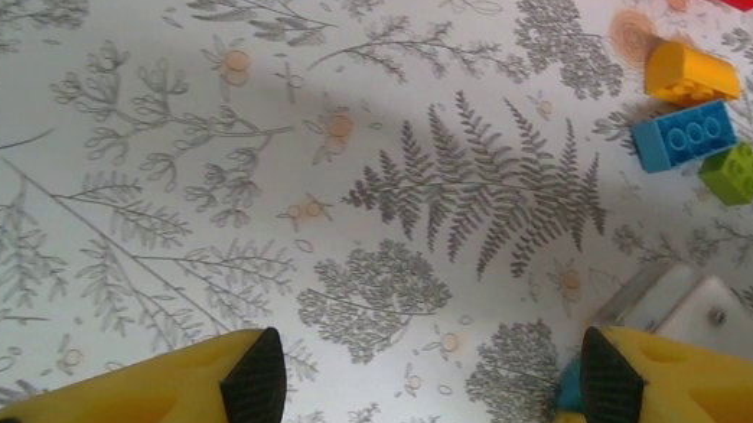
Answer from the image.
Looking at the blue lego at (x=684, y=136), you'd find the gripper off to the left in this shot.
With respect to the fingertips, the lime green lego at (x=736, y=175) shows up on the right side of the frame.
